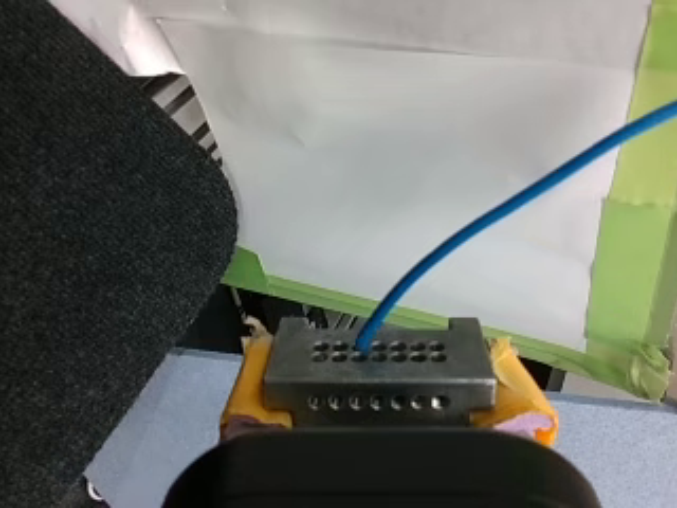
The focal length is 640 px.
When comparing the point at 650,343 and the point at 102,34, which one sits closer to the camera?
the point at 650,343

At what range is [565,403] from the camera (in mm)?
395

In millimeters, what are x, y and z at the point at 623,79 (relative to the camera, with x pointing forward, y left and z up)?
(256, -115, 70)

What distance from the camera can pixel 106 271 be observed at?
15.12 inches

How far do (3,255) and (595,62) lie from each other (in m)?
0.308

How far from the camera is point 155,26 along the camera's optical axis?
391mm

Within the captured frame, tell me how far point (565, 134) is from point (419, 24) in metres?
0.082

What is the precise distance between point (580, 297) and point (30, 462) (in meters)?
0.314

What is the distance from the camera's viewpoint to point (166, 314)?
1.328 feet

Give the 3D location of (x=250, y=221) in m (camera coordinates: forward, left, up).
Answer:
(0.464, 0.063, 0.024)

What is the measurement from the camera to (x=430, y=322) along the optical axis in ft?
1.443

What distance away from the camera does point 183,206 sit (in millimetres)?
421

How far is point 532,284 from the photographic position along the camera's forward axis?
0.363 m

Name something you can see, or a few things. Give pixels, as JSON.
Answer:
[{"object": "blue cable", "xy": [551, 176]}]

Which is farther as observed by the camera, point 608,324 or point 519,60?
point 608,324

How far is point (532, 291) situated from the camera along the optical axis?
0.367 meters

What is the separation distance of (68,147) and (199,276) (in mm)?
109

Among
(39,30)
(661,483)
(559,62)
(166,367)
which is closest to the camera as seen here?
(559,62)
